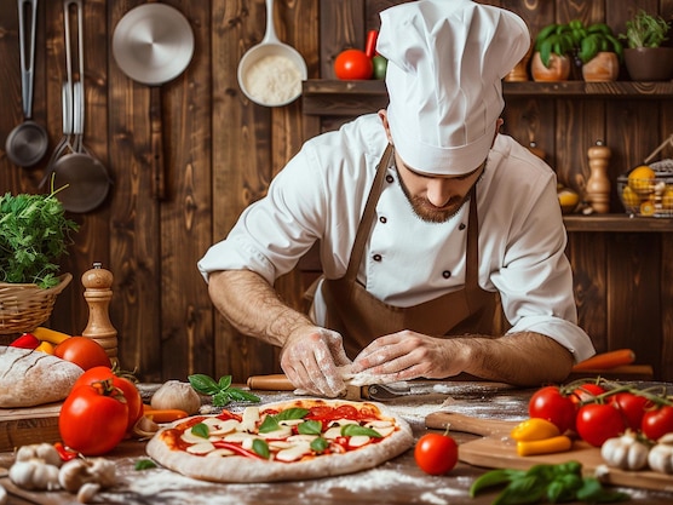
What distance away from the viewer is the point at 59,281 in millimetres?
2597

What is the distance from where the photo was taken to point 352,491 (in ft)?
5.00

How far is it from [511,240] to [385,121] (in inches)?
19.1

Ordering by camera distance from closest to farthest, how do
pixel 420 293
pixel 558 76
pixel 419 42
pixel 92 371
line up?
pixel 92 371, pixel 419 42, pixel 420 293, pixel 558 76

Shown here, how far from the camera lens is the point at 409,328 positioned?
9.12 feet

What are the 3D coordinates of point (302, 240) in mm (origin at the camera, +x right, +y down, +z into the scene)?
(-97, -34, 2710)

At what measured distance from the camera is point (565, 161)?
3925 mm

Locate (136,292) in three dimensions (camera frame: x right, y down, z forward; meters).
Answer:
(-0.85, 0.17, 4.06)

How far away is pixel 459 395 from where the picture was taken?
2251 millimetres

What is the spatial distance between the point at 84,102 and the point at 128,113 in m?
0.19

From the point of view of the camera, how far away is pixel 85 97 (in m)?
4.01

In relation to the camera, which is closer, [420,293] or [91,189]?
[420,293]

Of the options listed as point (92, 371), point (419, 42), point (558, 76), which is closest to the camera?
point (92, 371)

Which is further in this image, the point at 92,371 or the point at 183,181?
the point at 183,181

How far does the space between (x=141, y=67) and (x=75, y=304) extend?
40.6 inches

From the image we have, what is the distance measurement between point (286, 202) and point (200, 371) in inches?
63.2

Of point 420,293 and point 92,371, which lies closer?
point 92,371

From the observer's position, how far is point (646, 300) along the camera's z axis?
3958 millimetres

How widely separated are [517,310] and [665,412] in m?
1.03

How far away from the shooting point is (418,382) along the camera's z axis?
2400 mm

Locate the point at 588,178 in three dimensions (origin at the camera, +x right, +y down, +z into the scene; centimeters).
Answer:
(103, -30, 390)

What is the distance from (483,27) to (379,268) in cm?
76

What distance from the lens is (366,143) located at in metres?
2.72
